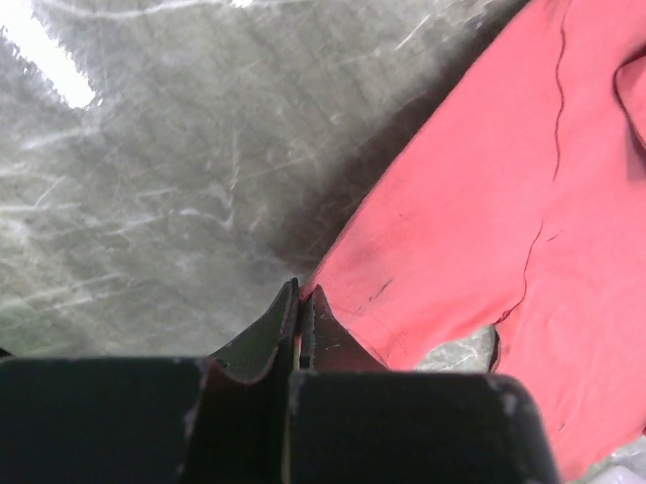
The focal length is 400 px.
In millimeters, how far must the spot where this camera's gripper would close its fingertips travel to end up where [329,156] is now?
72

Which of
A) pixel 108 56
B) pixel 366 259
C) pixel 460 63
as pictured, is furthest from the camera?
pixel 366 259

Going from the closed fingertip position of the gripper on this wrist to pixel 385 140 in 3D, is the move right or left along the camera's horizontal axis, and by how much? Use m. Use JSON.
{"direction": "right", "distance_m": 0.037}

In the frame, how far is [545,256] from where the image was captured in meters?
0.275

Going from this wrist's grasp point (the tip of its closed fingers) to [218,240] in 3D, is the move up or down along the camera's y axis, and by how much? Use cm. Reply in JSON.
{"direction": "up", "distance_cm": 2.0}

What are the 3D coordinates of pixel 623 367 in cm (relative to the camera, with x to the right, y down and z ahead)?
(31.1, 12.7, 40.2)

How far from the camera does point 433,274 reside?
242mm

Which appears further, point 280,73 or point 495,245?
point 495,245

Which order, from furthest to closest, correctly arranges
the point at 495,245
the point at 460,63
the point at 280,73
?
the point at 495,245
the point at 460,63
the point at 280,73

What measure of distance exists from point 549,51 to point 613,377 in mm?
368

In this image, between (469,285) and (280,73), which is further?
(469,285)

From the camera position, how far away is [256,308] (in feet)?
0.715

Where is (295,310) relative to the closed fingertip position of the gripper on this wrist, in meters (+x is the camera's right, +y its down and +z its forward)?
(-0.002, 0.001, -0.035)

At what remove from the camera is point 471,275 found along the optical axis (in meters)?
0.255

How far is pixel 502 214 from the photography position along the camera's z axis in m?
0.238

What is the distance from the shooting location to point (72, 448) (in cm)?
3.0

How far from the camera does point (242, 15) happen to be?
5.86 inches

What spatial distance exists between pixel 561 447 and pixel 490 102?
44.2 cm

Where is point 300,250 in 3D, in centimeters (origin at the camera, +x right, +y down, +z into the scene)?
(-1.1, 0.3, 20.9)

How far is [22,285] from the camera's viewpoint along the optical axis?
17.0 centimetres

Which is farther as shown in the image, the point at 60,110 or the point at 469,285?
the point at 469,285

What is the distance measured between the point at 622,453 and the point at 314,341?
0.696 m

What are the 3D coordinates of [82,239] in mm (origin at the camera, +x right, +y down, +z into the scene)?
(-103, -2, 169)

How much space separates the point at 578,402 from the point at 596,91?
33.6 cm

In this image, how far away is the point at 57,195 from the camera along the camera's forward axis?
0.517 ft

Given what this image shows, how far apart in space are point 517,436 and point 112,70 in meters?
0.166

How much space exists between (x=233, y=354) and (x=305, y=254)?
0.435ft
